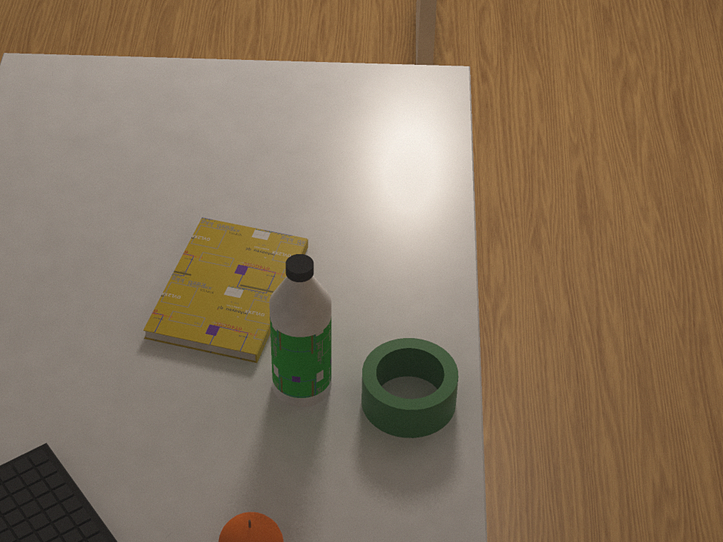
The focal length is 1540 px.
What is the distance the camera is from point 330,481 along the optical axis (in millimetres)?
1661

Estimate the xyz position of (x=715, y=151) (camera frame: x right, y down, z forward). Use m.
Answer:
(0.712, -0.241, 3.097)

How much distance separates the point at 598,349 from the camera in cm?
270.3

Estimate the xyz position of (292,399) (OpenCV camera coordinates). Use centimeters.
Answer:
(-7.7, 14.5, 172.9)

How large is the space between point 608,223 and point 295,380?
4.478 feet

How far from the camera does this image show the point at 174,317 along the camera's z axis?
1812mm

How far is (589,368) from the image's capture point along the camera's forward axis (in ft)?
8.766

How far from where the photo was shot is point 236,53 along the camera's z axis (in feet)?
10.862

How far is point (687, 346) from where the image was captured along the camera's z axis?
2712 millimetres

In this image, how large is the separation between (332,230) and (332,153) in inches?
5.94

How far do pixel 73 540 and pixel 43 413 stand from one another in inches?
7.70

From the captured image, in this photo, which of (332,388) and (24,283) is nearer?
(332,388)

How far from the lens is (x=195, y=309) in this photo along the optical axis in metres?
1.822

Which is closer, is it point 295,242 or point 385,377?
point 385,377

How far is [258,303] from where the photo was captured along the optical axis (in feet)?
6.008

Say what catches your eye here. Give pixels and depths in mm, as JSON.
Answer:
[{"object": "book", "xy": [224, 290], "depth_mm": 1846}]

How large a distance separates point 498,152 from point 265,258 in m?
1.281

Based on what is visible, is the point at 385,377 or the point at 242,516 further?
the point at 385,377
